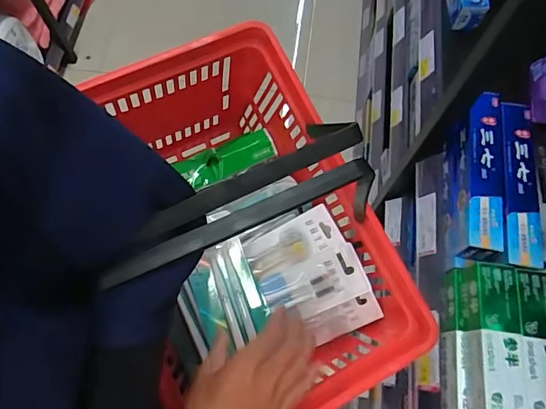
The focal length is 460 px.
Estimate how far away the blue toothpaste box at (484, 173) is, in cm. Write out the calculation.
Edge pixels: (482, 93), (487, 253)
Physical span ≈ 21.3 cm
Span in the image = sqrt((487 - 482)^2 + (253 - 93)^2) = 160 px
Distance from the camera = focal length * physical span / span in the image = 460 * 21.3 / 160 = 61.2 cm
